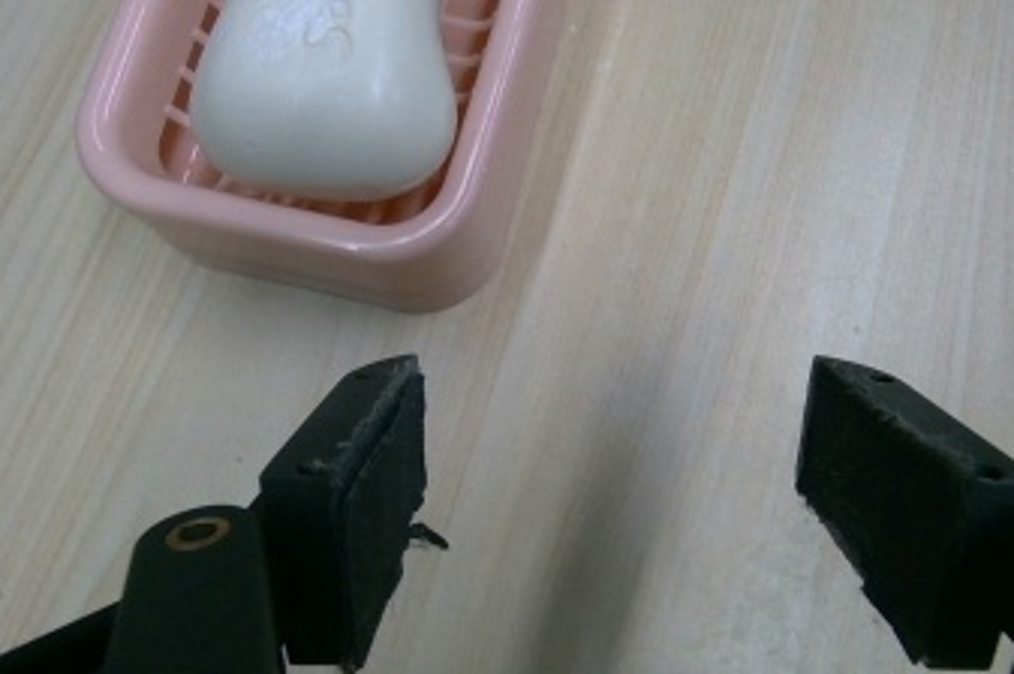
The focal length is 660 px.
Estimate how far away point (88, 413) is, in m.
0.152
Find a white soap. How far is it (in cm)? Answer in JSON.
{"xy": [326, 91], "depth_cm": 11.7}
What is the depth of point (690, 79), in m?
0.169
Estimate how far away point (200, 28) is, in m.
0.147
